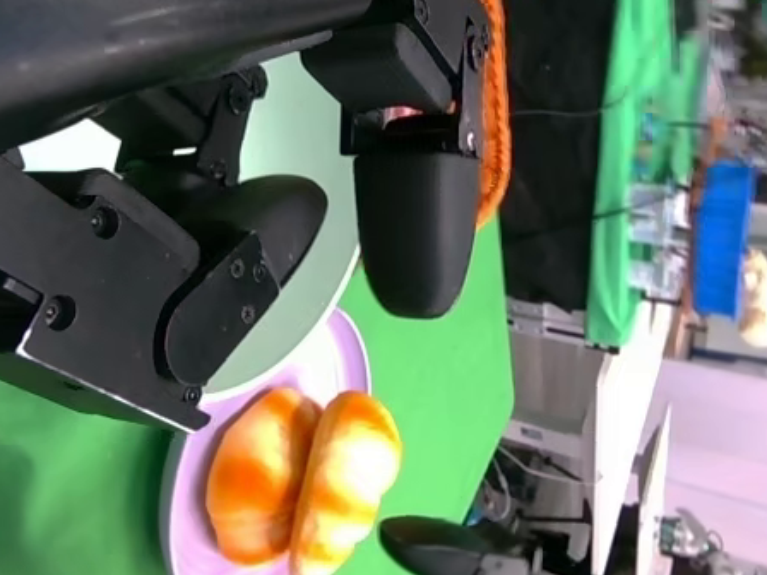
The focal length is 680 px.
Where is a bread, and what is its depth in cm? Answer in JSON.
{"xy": [259, 468], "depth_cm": 39.0}
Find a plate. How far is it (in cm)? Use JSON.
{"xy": [327, 367], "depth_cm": 48.1}
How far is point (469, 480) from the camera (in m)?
0.79
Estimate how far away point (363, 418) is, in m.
0.40
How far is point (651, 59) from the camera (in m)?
1.07
